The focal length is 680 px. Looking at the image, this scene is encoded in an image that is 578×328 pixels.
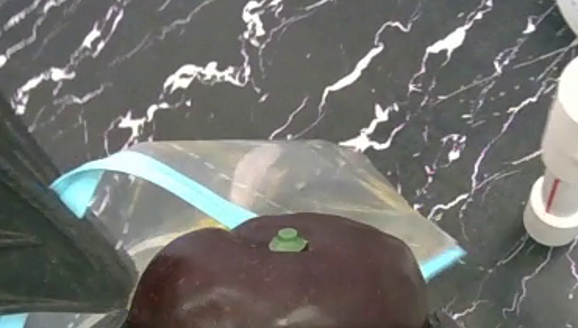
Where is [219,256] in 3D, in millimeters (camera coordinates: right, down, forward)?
(-13, 18, 127)

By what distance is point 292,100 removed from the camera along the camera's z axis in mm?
486

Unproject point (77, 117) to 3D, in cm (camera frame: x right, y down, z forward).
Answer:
(-16.1, -3.4, 52.1)

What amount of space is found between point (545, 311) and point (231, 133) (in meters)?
0.240

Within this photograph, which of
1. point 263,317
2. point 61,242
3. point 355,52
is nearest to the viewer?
point 263,317

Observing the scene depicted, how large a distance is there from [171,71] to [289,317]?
42.5cm

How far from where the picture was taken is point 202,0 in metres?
0.538

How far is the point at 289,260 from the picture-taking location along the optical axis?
0.124 meters

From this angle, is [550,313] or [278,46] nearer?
[550,313]

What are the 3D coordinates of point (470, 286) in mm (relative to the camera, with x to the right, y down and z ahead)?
(111, 75, 407)

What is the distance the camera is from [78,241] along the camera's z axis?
191 mm

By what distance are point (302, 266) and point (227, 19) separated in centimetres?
42.5

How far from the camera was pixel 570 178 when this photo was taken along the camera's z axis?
0.298 metres

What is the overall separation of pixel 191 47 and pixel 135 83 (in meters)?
0.050

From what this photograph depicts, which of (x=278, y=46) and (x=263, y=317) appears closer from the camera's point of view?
(x=263, y=317)

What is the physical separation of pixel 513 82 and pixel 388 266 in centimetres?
35.6

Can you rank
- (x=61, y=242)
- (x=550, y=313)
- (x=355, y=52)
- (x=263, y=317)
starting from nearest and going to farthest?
(x=263, y=317)
(x=61, y=242)
(x=550, y=313)
(x=355, y=52)

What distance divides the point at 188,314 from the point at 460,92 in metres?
0.373

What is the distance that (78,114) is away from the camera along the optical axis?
1.713ft

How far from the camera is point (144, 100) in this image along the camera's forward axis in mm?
514

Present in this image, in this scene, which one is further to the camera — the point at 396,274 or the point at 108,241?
the point at 108,241

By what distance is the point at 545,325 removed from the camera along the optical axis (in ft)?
1.275

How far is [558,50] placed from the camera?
45.7 centimetres
